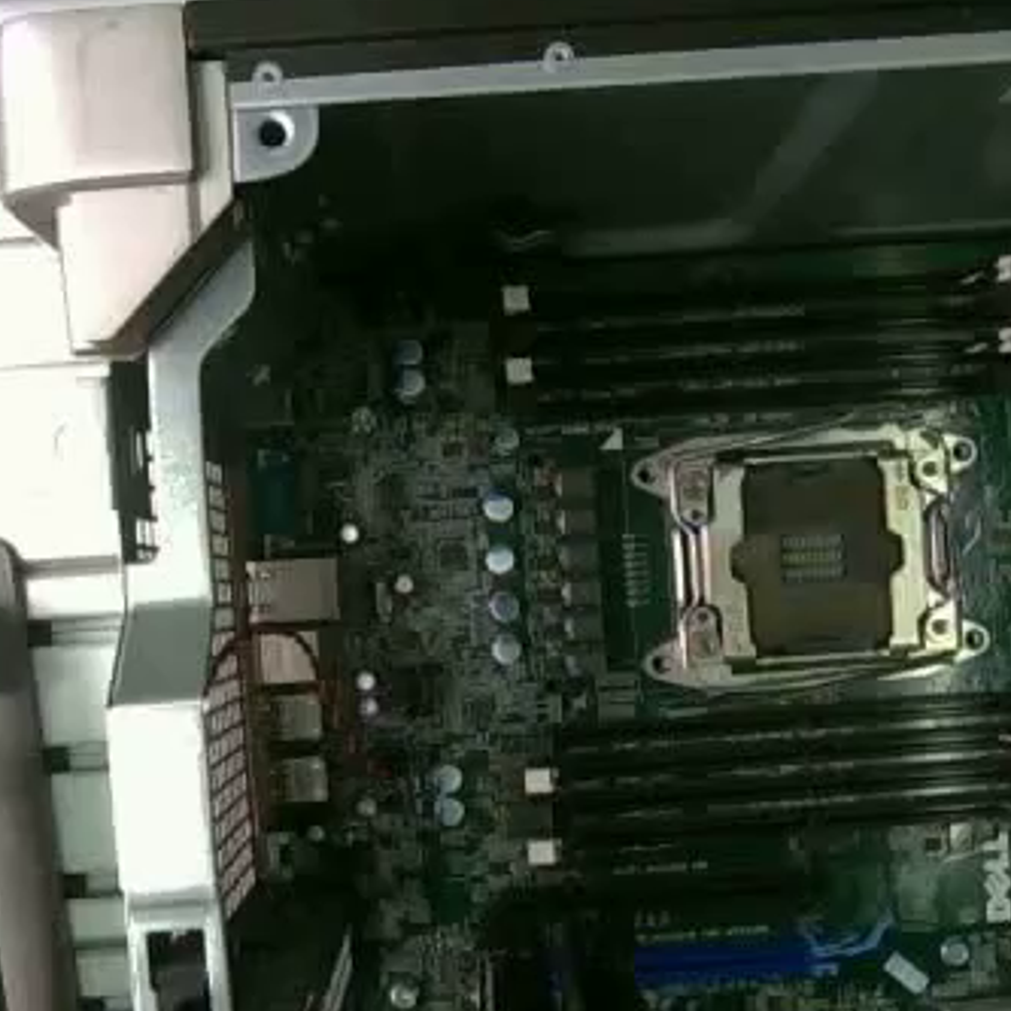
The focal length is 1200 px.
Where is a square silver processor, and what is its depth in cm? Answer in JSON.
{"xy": [809, 535], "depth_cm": 35.2}
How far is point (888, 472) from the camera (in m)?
0.351
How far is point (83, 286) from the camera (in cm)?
20.7
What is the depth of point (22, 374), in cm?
37.0
